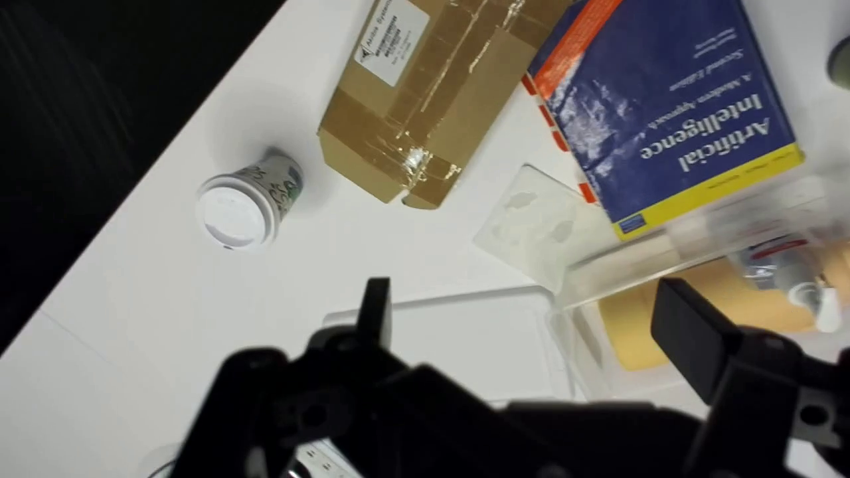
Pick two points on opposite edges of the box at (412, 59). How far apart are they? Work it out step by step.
Real span ≈ 15.7 cm
Endpoints: (363, 28), (497, 114)
Span in pixels = sqrt((497 - 363)^2 + (114 - 28)^2) = 159 px
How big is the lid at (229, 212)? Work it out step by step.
Real span ≈ 8.5 cm
Endpoints: (200, 191), (269, 241)
Span in pixels = sqrt((269 - 200)^2 + (241 - 191)^2) = 85 px
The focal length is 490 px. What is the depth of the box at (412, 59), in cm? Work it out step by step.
Distance from the camera = focal length * real span / span in pixels = 490 * 15.7 / 159 = 48.4 cm
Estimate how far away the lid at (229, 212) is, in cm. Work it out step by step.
Distance from the camera = focal length * real span / span in pixels = 490 * 8.5 / 85 = 49.0 cm
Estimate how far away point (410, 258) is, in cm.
65.7
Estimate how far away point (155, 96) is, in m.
1.60
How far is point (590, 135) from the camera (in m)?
0.50
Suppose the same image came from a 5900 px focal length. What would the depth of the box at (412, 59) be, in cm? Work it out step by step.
Distance from the camera = focal length * real span / span in pixels = 5900 * 15.7 / 159 = 582.6 cm
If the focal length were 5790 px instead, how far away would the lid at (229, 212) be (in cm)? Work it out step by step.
Distance from the camera = focal length * real span / span in pixels = 5790 * 8.5 / 85 = 579.0 cm
